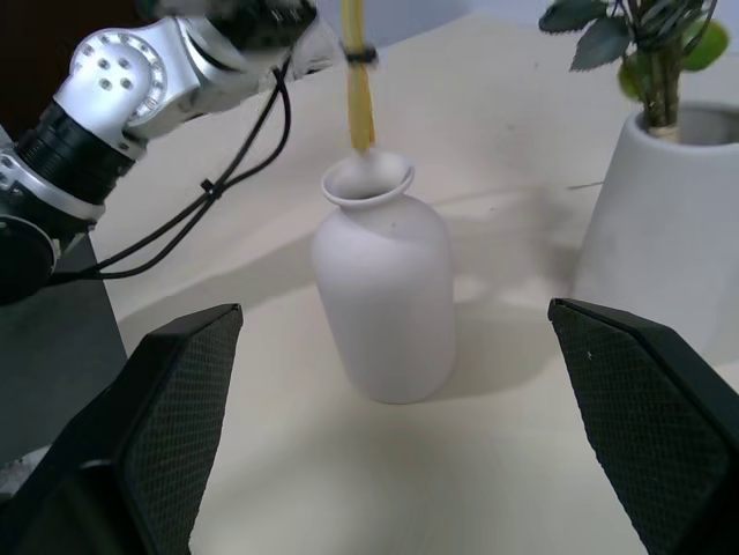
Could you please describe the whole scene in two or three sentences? A white vase with a narrow neck stands on a pale tabletop, and a larger white container holding leafy stems is to its right. At the upper left, a silver and black robot arm with black cables reaches in, and a yellow strip-like item hangs down near the mouth of the middle vase. Two dark, textured gripper fingers are visible in the foreground.
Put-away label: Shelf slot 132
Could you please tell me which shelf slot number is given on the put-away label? The label gives shelf slot 132.
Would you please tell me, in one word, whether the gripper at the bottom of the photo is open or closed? Open
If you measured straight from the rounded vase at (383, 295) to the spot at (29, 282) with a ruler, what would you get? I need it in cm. 21.6 cm
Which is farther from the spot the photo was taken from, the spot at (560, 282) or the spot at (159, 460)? The spot at (560, 282)
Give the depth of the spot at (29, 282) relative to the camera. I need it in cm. 27.1 cm
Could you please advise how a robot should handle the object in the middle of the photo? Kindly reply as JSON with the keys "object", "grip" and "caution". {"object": "white vase", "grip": "hold it gently around the body with even pressure on both sides", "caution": "it may be fragile, so keep it upright and avoid knocking it against anything nearby"}
